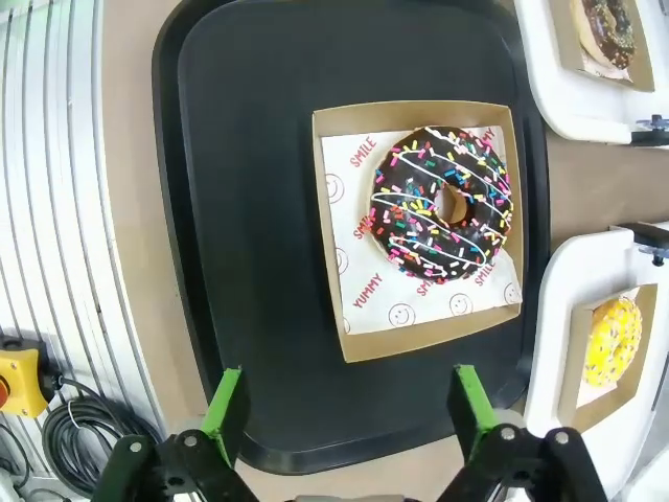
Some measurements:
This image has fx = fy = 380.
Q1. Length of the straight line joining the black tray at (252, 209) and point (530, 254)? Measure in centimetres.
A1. The distance separating the black tray at (252, 209) and point (530, 254) is roughly 19 centimeters.

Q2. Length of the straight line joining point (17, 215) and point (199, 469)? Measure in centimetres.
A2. The distance separating point (17, 215) and point (199, 469) is roughly 41 centimeters.

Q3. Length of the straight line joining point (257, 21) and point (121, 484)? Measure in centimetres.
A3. The distance separating point (257, 21) and point (121, 484) is roughly 23 centimeters.

